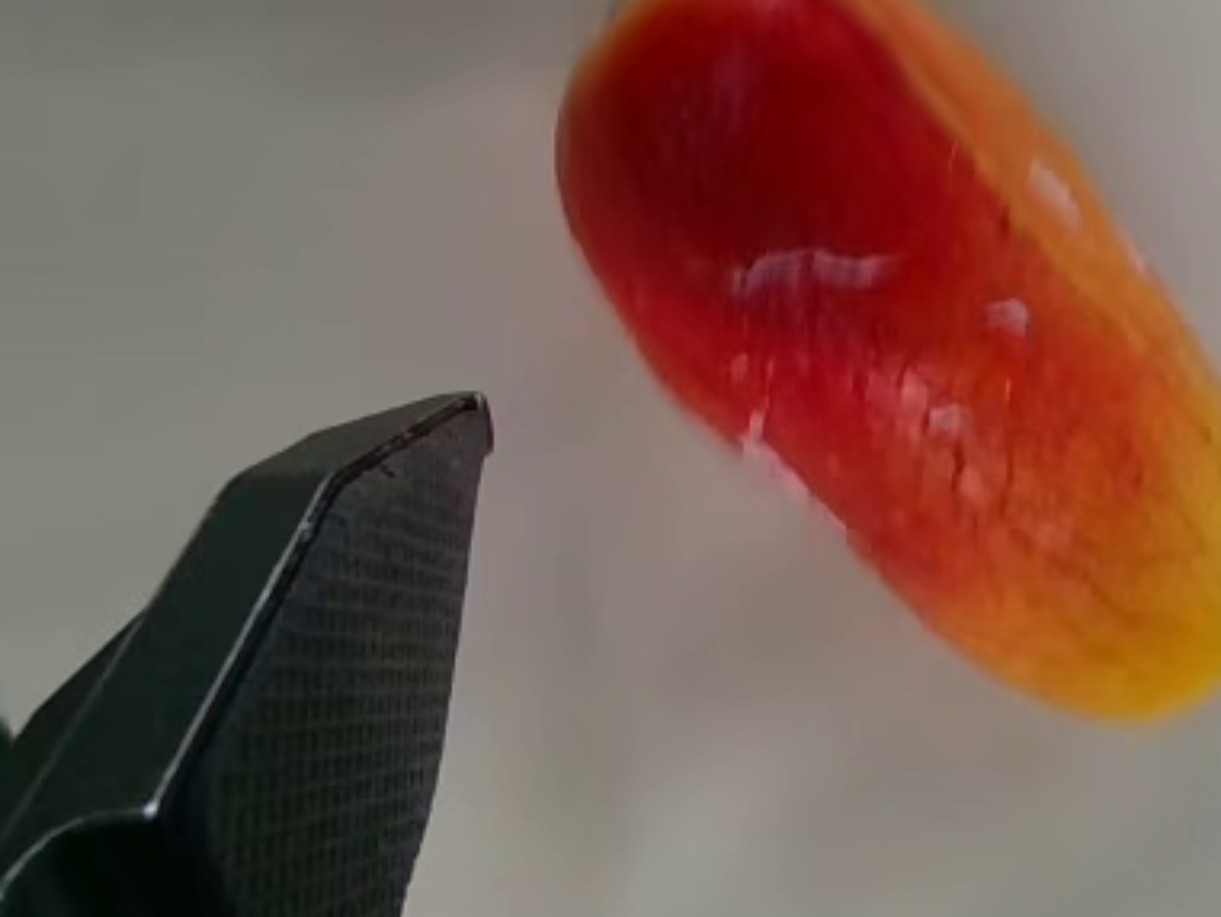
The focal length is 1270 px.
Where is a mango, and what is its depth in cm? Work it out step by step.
Position in the image: (918, 447)
Edges: (794, 481), (1078, 163)
Size in pixels = √((1078 - 794)² + (481 - 163)²) = 426 px
Physical size ≈ 4.6 cm
Distance from the camera = focal length × physical size / size in pixels = 1270 × 4.6 / 426 = 13.7 cm
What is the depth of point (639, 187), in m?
0.124
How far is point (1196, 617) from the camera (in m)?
0.144
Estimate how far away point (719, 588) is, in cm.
14.9
